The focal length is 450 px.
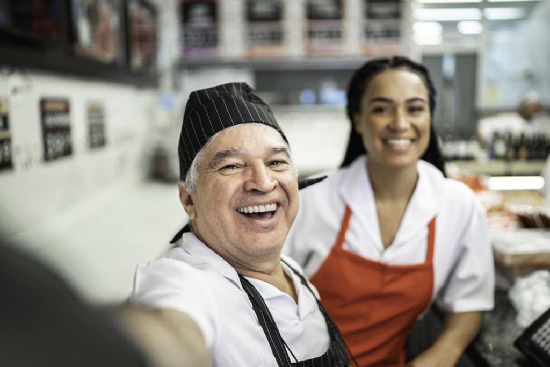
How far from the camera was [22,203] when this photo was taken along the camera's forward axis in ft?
6.81

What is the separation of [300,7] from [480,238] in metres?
3.86

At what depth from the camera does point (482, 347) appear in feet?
4.38

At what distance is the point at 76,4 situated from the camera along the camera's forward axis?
8.00 feet

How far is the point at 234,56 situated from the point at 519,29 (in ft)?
13.4

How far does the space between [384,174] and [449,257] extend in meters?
0.36

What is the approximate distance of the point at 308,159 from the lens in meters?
5.18

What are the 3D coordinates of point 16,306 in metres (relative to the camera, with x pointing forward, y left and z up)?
(0.24, 0.14, -0.06)

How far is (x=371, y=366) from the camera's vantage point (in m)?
1.46

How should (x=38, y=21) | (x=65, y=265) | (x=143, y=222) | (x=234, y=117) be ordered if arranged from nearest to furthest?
(x=65, y=265), (x=234, y=117), (x=38, y=21), (x=143, y=222)

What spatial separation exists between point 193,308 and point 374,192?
3.59 ft

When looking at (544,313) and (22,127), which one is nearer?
(544,313)

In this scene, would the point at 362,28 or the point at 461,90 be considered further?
the point at 461,90

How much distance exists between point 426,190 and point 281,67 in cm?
357

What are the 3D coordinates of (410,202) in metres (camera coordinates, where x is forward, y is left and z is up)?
(1.57, -0.47, -0.07)

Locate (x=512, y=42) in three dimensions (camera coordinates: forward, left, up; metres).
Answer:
(6.18, -3.23, 1.93)

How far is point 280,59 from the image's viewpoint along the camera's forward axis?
15.8 ft

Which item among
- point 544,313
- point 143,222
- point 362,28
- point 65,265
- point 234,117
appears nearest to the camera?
point 65,265

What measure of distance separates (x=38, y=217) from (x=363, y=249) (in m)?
1.63

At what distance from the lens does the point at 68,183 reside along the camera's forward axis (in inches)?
103

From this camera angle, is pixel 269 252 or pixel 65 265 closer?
pixel 65 265

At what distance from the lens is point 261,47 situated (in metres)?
4.80

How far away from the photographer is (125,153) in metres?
3.82
